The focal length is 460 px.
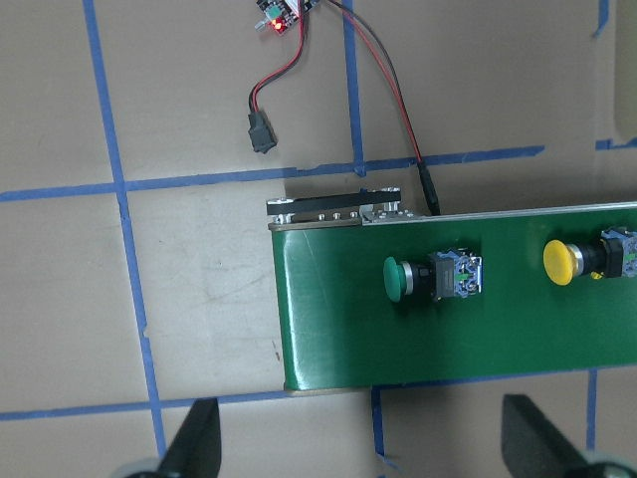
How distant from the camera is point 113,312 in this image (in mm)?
484

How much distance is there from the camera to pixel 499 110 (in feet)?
1.489

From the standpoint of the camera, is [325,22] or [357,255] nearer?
[357,255]

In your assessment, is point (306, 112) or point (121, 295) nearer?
point (306, 112)

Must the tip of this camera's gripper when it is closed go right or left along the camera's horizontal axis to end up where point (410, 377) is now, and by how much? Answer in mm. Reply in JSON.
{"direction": "right", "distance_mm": 69}

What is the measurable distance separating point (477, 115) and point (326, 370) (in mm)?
286

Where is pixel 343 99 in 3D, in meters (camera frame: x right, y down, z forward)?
(0.022, -0.138, 0.449)

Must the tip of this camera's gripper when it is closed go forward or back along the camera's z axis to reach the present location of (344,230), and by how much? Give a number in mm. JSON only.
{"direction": "forward", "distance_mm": 237}

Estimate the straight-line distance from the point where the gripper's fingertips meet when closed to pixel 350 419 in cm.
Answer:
38.0

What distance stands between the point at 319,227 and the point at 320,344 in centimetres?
10.5

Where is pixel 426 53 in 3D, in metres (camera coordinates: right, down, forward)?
(0.101, -0.180, 0.442)

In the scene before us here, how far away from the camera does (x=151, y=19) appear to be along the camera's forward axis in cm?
43.1

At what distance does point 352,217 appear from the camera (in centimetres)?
40.3

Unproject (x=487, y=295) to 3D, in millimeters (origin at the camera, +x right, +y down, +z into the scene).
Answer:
(147, 48, 410)

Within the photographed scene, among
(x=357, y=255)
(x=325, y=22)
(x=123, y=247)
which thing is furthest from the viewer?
(x=123, y=247)

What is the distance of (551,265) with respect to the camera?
0.396 m

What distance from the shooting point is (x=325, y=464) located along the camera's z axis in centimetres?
52.2

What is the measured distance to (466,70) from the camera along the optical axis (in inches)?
17.56

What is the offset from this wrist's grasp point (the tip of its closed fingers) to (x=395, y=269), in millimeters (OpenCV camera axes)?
(50, -34, 227)

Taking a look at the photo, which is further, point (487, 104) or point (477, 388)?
point (477, 388)

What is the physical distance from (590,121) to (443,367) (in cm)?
28.4

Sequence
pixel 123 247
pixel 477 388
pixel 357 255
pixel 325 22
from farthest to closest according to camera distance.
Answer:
pixel 477 388, pixel 123 247, pixel 325 22, pixel 357 255

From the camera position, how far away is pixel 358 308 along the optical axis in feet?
1.342

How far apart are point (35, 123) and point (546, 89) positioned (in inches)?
19.66

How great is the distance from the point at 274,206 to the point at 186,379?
0.232m

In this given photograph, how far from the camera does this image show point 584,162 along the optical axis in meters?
0.465

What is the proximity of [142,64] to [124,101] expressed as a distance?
0.039 meters
